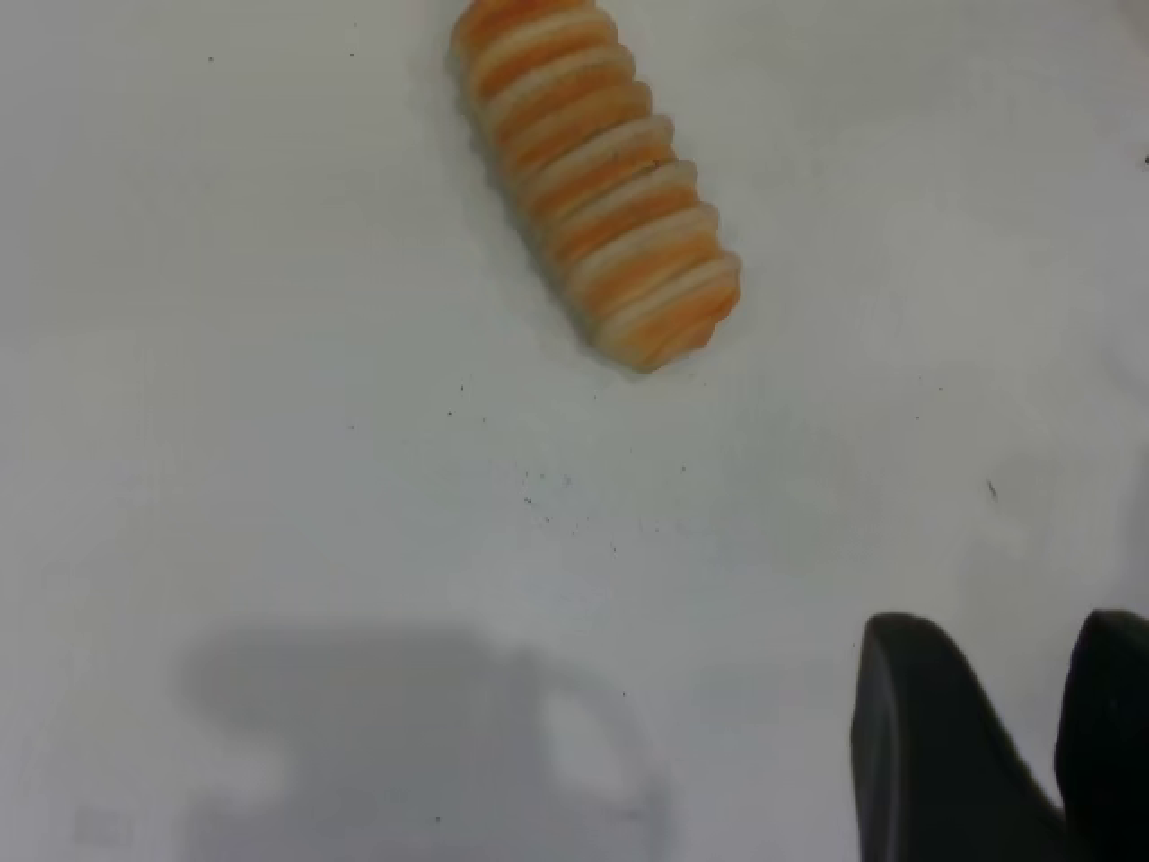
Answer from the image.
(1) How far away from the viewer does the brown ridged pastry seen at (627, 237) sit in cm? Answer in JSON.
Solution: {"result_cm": 37.5}
